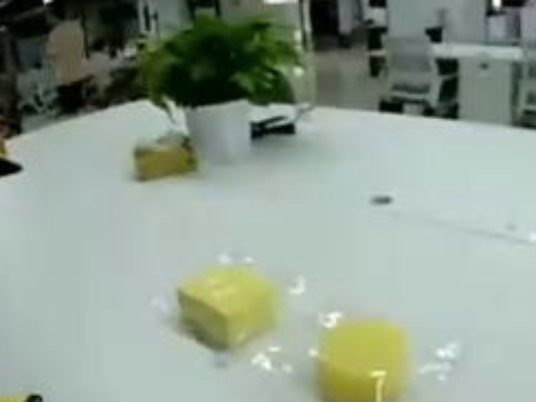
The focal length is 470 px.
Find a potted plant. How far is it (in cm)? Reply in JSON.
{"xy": [216, 67], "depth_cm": 90.6}
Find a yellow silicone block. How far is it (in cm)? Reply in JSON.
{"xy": [225, 302], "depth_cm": 42.4}
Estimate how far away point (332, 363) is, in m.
0.34
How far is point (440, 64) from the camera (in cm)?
334.2
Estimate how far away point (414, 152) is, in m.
0.95
